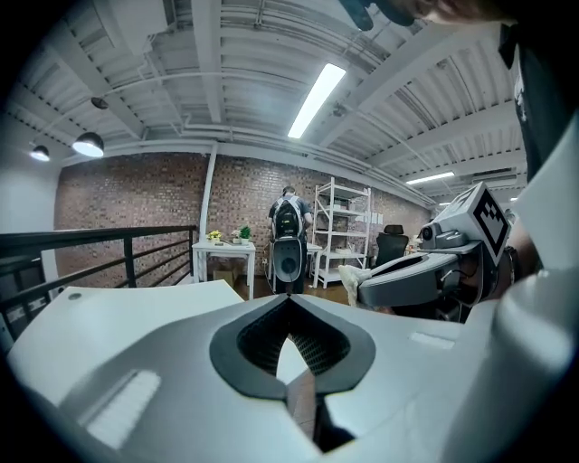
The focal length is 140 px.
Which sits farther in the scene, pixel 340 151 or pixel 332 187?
pixel 340 151

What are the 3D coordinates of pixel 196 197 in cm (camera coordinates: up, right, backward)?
(57.9, -168.2, -214.8)

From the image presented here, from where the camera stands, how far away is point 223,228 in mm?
2313

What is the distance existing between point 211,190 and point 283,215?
1651mm

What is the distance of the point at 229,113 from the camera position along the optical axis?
1.811 metres

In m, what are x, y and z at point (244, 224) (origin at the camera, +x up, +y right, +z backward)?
(0.092, -0.839, -2.438)

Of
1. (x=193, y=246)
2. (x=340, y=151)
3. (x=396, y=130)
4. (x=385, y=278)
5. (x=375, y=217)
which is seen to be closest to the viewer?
(x=385, y=278)

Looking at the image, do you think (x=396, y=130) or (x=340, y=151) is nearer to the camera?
(x=396, y=130)

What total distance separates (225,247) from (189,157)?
1.934 m

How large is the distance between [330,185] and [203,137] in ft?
8.403

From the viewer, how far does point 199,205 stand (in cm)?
217.0

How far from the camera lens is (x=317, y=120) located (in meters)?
2.025

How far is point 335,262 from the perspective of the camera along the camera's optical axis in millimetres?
3082

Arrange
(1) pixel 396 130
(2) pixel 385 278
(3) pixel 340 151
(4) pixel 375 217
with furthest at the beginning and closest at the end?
(4) pixel 375 217, (3) pixel 340 151, (1) pixel 396 130, (2) pixel 385 278

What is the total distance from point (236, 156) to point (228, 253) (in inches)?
72.73

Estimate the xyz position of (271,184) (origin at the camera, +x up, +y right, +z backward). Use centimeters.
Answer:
(87.3, -36.1, -257.3)

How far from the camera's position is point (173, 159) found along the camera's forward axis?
6.321ft

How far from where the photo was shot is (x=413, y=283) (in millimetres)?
87

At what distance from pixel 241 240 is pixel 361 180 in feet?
10.610

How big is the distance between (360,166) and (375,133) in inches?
32.44

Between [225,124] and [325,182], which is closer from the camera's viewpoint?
[225,124]

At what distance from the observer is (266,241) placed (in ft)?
8.453

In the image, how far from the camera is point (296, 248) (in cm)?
143.2
